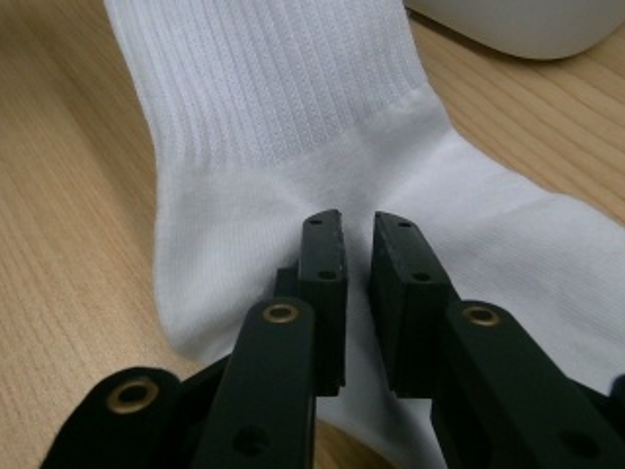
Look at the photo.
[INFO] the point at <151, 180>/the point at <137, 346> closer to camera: the point at <137, 346>
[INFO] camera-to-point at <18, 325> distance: 11.4 centimetres
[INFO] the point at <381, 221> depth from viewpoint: 9.5 centimetres
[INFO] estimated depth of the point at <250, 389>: 5.5 centimetres
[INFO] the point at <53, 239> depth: 12.7 centimetres
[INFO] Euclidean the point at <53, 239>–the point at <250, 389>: 10.1 centimetres
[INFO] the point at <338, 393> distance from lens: 8.0 centimetres
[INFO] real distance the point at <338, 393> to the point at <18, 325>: 9.0 centimetres
